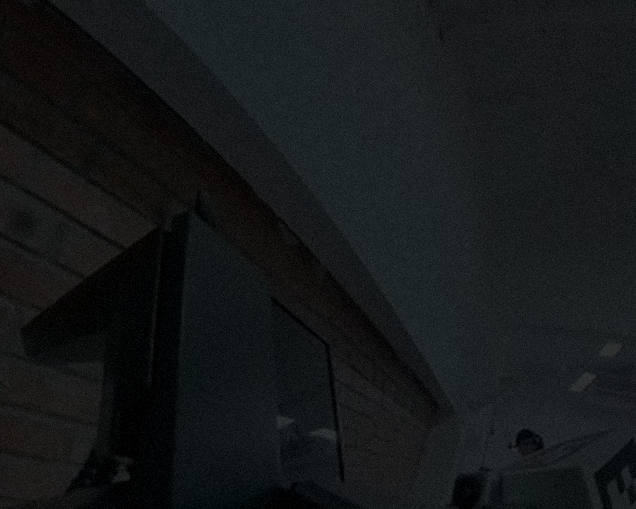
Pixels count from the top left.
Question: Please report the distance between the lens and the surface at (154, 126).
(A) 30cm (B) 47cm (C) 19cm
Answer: B

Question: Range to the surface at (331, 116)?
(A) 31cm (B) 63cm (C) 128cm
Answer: B

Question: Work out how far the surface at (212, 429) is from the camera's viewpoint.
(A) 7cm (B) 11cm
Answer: A

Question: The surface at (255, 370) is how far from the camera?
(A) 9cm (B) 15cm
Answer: A

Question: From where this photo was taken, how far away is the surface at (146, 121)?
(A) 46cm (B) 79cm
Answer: A

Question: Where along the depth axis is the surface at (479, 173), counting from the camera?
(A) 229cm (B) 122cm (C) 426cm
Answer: A

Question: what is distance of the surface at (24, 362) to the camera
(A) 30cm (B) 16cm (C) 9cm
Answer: A

